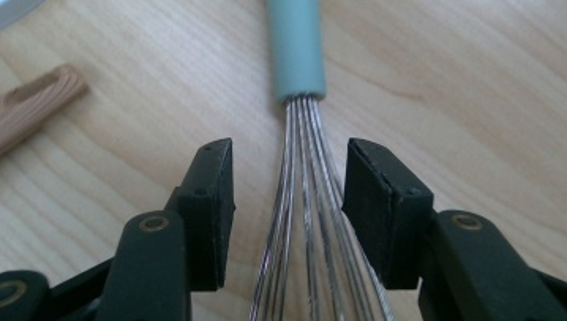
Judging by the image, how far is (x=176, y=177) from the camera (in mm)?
153

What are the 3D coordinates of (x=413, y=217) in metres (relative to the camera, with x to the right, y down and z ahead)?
(0.028, 0.012, 0.075)

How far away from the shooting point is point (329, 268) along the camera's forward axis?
6.12 inches

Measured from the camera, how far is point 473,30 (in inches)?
6.88

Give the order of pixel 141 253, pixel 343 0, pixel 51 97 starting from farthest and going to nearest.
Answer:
1. pixel 343 0
2. pixel 51 97
3. pixel 141 253

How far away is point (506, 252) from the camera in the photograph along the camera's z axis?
0.063m

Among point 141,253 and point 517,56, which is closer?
point 141,253

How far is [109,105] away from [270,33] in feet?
0.260

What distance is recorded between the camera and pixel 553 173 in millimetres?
173

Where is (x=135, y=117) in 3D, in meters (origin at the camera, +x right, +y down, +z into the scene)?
(-0.068, -0.019, 0.153)

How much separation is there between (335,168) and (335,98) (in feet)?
0.108

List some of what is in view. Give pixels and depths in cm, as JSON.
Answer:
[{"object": "teal handle", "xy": [294, 30], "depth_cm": 14.0}]

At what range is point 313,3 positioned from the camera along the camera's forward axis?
143mm

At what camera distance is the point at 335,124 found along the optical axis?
163 mm

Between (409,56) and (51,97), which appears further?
(409,56)

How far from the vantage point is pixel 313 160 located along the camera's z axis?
144 mm

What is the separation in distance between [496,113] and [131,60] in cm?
17.8

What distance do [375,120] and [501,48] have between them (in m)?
0.077
